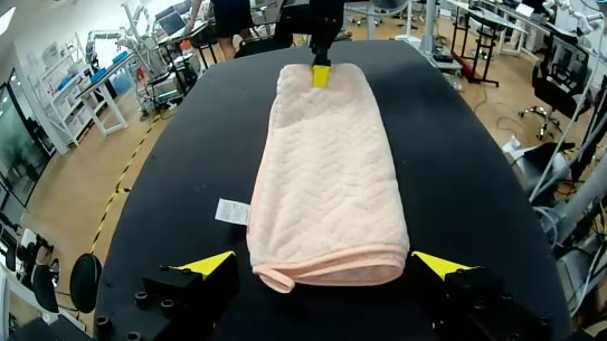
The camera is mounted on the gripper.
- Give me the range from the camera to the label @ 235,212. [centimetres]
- 28cm
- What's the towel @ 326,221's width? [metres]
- 0.16m
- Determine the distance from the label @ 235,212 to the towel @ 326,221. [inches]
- 5in
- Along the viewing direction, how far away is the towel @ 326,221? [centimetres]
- 22cm
